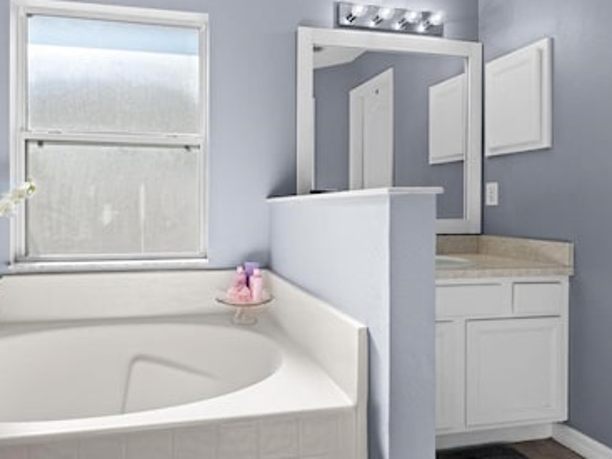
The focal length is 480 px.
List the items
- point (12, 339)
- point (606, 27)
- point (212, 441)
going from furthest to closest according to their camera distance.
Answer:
point (606, 27) > point (12, 339) > point (212, 441)

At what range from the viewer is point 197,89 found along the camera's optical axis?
2.17 meters

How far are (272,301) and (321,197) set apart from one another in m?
0.61

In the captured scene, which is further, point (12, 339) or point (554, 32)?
point (554, 32)

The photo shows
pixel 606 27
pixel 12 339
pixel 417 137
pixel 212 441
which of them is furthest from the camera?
pixel 417 137

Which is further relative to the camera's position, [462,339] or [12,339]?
[462,339]

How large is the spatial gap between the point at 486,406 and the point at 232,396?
132cm

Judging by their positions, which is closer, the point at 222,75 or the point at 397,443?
the point at 397,443

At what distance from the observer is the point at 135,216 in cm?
212

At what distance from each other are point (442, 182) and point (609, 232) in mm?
807

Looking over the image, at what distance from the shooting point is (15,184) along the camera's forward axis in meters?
1.89

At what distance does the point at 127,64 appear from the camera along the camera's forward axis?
2071 millimetres

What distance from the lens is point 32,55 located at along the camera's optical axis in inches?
75.7

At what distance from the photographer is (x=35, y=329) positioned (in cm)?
179

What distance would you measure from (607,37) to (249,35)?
1.45m

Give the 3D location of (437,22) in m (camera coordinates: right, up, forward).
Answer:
(0.66, 1.07, 2.55)

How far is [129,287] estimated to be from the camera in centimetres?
201

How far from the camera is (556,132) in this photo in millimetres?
2292

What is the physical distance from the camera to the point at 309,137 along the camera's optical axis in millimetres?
2308

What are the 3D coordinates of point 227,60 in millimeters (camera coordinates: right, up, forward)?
(-370, 783, 2155)

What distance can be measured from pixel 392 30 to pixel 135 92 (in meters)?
1.34

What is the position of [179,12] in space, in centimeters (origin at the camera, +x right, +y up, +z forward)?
(-58, 99, 207)

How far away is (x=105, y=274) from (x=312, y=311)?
975 mm
